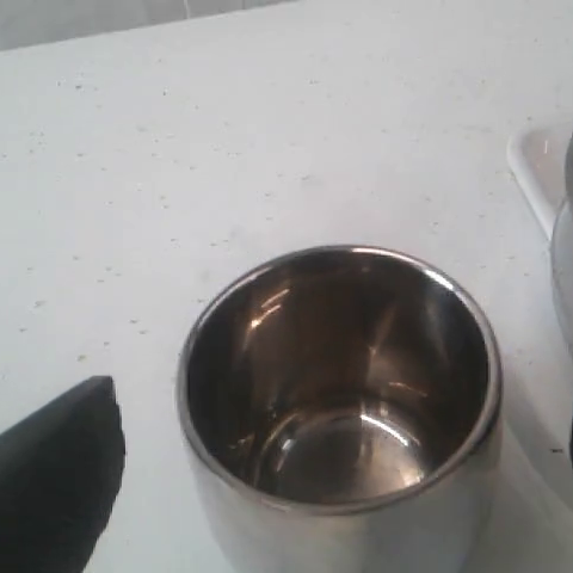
1. State the gripper-frame displacement from the fingertips to the small steel cup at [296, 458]. Give it in centimeters. Count right and up and forward as positive.
-1.6, -5.3, 5.2
